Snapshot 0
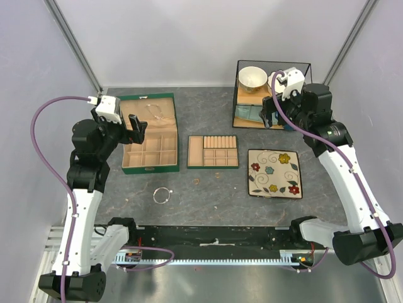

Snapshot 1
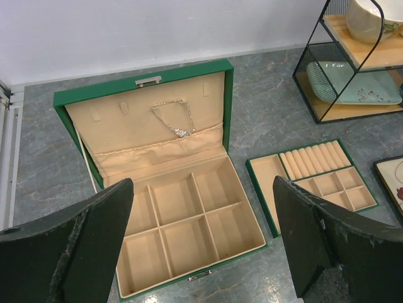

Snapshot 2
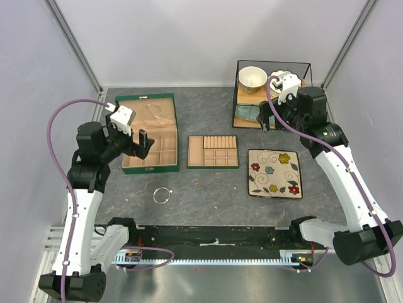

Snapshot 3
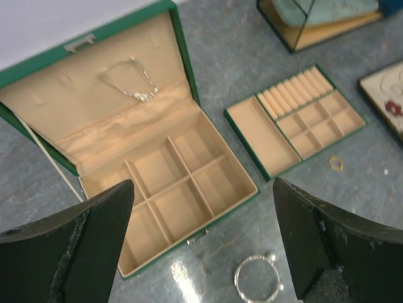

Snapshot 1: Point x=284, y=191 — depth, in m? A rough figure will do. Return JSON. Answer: {"result_m": 0.13}
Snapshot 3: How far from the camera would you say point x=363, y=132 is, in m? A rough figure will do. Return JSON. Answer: {"result_m": 0.46}
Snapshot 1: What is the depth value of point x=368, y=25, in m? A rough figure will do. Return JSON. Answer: {"result_m": 0.42}
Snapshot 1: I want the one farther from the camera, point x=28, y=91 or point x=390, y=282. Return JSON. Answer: {"result": "point x=28, y=91"}
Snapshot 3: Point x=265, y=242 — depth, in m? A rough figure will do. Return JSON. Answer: {"result_m": 0.40}
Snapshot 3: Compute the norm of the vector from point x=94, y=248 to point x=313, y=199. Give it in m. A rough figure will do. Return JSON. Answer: {"result_m": 0.09}
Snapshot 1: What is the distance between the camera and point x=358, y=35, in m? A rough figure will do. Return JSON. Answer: {"result_m": 0.45}
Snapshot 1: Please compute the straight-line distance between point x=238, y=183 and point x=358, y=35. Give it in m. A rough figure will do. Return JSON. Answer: {"result_m": 0.35}
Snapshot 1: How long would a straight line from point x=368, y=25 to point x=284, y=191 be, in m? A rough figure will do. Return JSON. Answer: {"result_m": 0.45}
